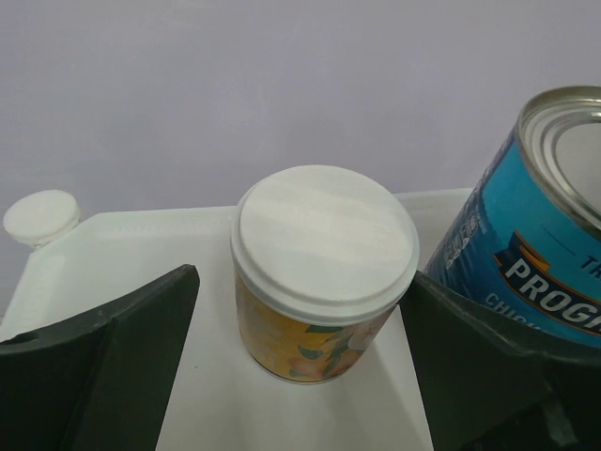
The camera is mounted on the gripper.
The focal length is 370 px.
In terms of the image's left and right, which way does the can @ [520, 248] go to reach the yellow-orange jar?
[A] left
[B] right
[A] left
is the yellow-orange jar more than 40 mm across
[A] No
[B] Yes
[B] Yes
